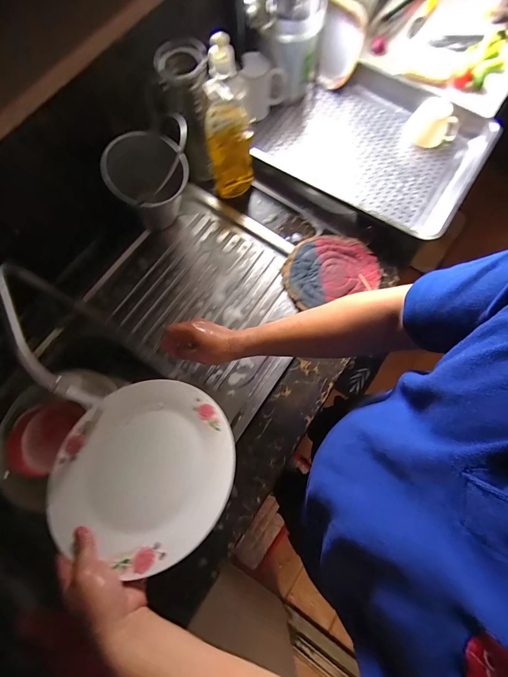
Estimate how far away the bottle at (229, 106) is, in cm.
53.6
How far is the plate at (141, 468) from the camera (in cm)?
41.2
